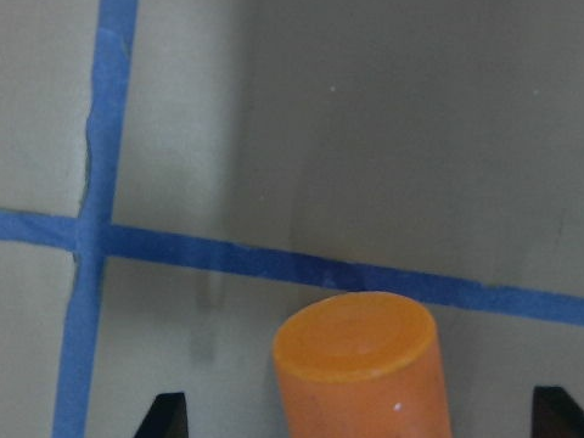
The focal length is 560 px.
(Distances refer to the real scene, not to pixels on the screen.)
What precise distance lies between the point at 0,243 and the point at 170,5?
83mm

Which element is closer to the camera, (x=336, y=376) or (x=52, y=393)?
(x=336, y=376)

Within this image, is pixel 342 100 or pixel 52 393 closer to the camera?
pixel 342 100

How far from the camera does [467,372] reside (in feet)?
0.603

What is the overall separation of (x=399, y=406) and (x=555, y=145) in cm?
8.9

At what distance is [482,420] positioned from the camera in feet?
0.621

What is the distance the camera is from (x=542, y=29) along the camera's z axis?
154mm

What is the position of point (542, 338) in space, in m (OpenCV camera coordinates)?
(0.081, 0.039, 0.182)

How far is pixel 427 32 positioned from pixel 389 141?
32 mm

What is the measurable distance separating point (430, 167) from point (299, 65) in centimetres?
4.8

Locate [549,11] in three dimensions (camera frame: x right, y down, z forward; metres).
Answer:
(0.072, -0.058, 0.153)

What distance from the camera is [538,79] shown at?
0.158 metres

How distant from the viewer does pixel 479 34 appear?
15.3 centimetres

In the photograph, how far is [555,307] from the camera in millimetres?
179

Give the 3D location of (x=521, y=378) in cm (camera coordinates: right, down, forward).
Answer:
(7.6, 5.3, 18.6)

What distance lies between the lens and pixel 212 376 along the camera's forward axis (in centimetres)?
17.9

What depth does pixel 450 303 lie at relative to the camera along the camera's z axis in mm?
176

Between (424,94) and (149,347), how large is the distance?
11.1cm

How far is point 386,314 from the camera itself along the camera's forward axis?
156 mm

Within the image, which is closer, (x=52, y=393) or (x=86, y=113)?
(x=86, y=113)
